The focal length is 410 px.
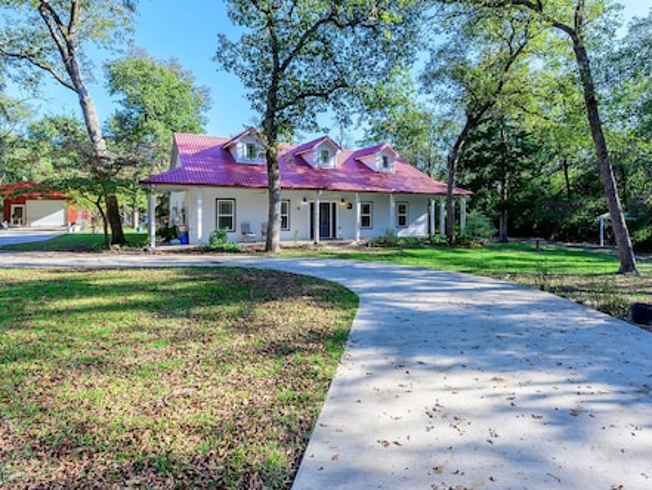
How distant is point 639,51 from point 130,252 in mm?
17712

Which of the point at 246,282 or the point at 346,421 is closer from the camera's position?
the point at 346,421

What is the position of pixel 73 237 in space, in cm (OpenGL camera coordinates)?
(-1380, 50, -2362)

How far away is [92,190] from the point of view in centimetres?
1452

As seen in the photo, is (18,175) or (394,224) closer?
(394,224)

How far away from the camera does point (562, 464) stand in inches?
101

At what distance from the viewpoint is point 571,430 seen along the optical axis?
2951 millimetres

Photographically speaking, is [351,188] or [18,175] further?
[18,175]

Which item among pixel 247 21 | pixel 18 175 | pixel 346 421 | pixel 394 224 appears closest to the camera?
pixel 346 421

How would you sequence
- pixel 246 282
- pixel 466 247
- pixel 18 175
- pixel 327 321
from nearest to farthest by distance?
pixel 327 321, pixel 246 282, pixel 466 247, pixel 18 175

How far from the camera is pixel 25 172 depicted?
28557 mm

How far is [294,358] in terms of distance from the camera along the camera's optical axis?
4.48 m

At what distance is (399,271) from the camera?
35.1ft

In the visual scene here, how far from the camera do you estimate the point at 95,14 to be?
16.2m

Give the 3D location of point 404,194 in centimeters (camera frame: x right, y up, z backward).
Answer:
(428, 275, -2165)

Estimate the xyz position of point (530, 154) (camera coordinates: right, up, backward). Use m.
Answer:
(12.96, 5.73, -24.68)

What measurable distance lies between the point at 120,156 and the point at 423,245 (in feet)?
41.9

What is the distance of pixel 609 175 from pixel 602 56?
345cm

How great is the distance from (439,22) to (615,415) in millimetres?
12583

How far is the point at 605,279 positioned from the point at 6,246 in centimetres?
2182

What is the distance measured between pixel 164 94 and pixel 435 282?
28.8 meters

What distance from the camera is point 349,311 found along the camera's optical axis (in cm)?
654

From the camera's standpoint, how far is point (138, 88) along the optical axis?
2979cm
